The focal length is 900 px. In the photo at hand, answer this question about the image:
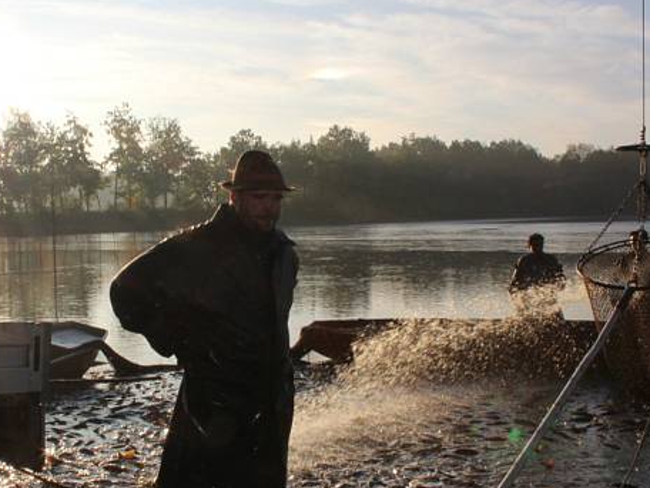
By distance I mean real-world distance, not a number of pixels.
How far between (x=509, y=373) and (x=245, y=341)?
11.1 meters

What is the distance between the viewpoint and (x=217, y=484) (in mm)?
4551

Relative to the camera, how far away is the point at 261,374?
460 cm

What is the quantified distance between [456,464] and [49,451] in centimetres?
418

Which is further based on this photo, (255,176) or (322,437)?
(322,437)

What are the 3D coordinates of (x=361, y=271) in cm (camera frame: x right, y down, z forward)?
(162, 127, 4126)

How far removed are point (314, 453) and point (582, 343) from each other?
739 cm

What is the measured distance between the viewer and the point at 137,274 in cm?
453

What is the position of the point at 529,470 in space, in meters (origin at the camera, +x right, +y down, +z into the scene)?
(1.93, 2.15, 8.77)

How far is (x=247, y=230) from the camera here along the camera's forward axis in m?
4.70

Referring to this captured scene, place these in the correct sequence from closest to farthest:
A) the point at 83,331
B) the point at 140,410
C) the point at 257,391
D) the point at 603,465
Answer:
the point at 257,391 < the point at 603,465 < the point at 140,410 < the point at 83,331

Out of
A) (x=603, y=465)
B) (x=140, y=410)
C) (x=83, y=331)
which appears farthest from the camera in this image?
(x=83, y=331)

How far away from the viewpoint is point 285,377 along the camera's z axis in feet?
15.4

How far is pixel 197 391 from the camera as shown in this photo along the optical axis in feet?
14.9

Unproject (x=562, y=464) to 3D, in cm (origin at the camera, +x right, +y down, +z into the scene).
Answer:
(232, 217, 910)

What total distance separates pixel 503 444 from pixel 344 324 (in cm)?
721

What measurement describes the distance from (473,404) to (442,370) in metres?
2.66

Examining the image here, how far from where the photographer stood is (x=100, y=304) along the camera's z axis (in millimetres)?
26650

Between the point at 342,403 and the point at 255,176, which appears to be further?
the point at 342,403

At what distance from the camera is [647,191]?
8229 millimetres

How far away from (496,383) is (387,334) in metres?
2.71

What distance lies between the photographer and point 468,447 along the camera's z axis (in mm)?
9777
